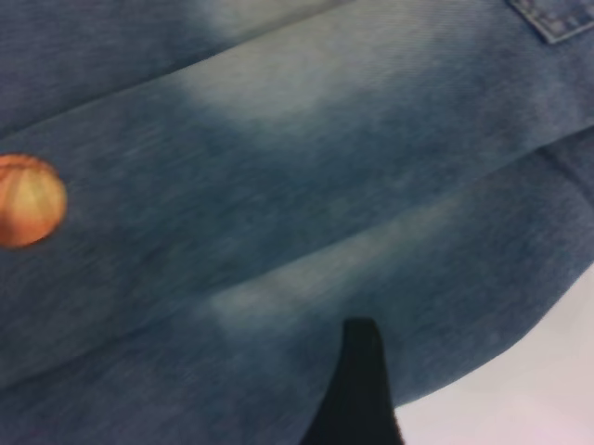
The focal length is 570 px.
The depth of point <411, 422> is 19.3 centimetres.
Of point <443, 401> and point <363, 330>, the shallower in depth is point <363, 330>.
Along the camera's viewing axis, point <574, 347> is 22.1 centimetres out.
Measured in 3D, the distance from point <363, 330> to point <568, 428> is 14.0 centimetres.
